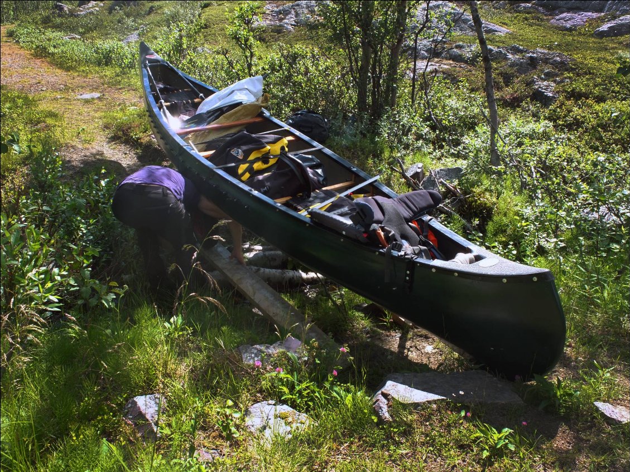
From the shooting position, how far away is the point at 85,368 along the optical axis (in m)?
3.16

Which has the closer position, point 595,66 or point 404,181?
point 404,181

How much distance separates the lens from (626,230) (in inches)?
180

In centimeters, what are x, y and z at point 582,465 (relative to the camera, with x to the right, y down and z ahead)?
(155, 133, 272)

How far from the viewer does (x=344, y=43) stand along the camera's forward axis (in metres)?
10.1

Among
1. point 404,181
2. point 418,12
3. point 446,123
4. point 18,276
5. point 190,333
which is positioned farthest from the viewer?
point 418,12

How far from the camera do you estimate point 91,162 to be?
7.23 meters

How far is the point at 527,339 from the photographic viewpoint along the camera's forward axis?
10.6 feet

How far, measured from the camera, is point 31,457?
2513 mm

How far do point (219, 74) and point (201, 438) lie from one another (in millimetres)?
9828

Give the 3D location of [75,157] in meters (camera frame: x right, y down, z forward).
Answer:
(-3.80, -1.25, 7.44)

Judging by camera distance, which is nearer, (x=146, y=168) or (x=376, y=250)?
(x=376, y=250)

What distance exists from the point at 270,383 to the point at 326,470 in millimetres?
716

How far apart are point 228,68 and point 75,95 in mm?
3824

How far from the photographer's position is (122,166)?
7287 mm

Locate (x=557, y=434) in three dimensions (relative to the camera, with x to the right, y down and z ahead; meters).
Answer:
(1.51, 1.23, 2.92)

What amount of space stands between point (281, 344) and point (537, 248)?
10.6ft

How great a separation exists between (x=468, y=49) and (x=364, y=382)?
16.3 m

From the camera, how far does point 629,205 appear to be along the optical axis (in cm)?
465

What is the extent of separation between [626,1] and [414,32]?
10.2 m

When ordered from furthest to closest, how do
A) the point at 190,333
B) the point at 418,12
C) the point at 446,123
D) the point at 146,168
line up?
the point at 418,12
the point at 446,123
the point at 146,168
the point at 190,333

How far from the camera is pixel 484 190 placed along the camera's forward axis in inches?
246
